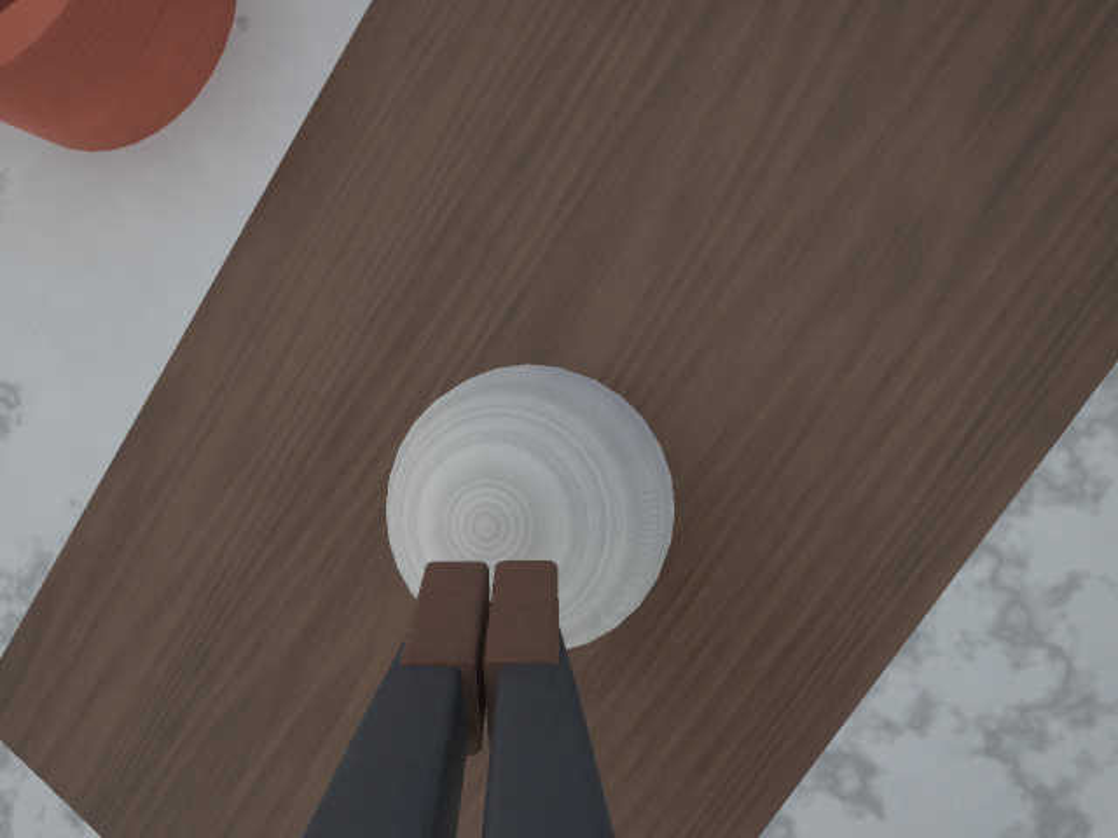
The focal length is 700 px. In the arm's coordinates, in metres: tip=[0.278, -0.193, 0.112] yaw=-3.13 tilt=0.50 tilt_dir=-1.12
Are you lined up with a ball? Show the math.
Ball: pixel (537, 491)
Where the gripper would land: (526, 579)
Error right in the image ≈ 0.003 m
Error up in the image ≈ 0.016 m
Image right, in the arm's axes = (cos(yaw), sin(yaw)) = (cos(-3.13), sin(-3.13)) = (-1.000, -0.012)
Image up, in the arm's axes = (-sin(yaw), cos(yaw)) = (0.012, -1.000)
Move = error right * image right + error up * image up = 0.003 * (-1.000, -0.012) + 0.016 * (0.012, -1.000) = (-0.003, -0.016) m
New position = tip + move = (0.278, -0.193) + (-0.003, -0.016) = (0.275, -0.209) m
Distance to move = sqrt((-0.003)^2 + (-0.016)^2) = 0.016 m
Lined up (within 0.02 m)? 0.016 < 0.02, so yes
